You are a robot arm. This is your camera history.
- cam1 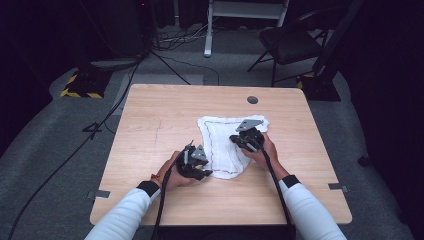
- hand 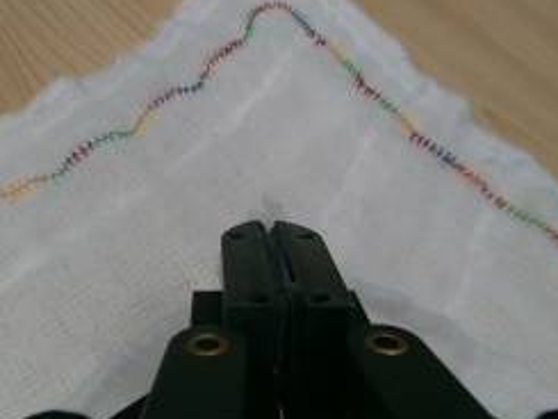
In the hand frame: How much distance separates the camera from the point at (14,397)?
111 mm
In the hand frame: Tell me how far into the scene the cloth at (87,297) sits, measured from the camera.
134 mm
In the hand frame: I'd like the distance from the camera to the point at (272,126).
181 mm
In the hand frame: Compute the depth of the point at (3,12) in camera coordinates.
183 mm
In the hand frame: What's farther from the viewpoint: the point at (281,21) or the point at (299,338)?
the point at (281,21)
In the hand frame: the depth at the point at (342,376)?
75 mm
